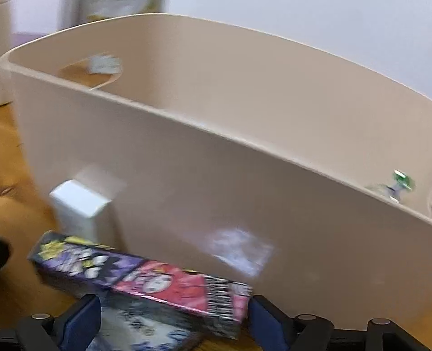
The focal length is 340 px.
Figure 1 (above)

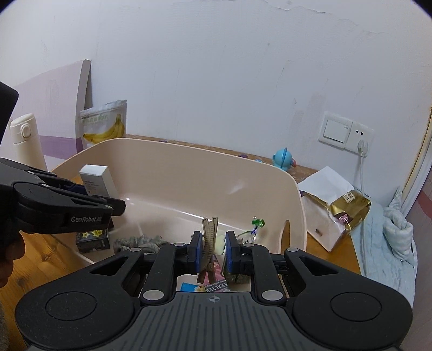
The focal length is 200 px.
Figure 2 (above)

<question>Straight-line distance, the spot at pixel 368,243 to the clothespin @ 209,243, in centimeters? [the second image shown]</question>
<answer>They're about 45 cm apart.</answer>
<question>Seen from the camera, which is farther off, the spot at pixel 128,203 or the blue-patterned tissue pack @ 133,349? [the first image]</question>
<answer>The spot at pixel 128,203, by depth.</answer>
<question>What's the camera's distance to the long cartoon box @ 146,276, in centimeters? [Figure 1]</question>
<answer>The depth is 15 cm.</answer>
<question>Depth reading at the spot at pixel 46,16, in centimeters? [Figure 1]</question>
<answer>Close to 63 cm.</answer>
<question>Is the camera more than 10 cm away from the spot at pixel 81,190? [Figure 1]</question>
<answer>Yes.</answer>
